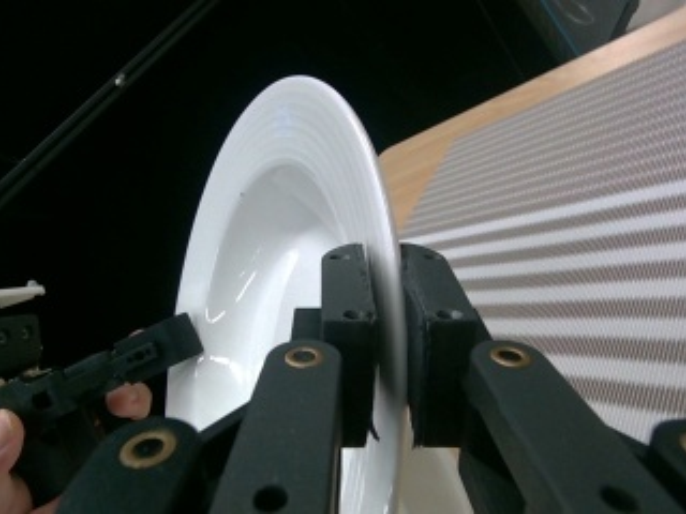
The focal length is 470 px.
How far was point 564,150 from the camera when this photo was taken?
0.350m

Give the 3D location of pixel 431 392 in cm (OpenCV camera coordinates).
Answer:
(1.5, 2.3, 7.7)

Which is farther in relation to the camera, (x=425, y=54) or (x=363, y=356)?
(x=425, y=54)

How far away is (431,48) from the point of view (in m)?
1.345

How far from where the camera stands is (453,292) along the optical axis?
83 mm

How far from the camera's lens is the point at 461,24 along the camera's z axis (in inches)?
51.08

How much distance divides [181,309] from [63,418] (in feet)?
0.253

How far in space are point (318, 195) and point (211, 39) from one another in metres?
1.143

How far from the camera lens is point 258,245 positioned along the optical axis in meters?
0.228

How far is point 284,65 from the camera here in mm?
1251

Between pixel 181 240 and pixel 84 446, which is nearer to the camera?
pixel 84 446

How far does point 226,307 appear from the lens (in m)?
0.243

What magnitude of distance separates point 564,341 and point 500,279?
0.074m

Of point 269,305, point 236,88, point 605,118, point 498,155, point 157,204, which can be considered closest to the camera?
point 269,305

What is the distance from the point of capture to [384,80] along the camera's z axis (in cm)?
138.9

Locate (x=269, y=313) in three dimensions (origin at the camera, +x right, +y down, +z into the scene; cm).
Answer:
(-3.5, 2.7, 22.2)

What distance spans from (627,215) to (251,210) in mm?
209
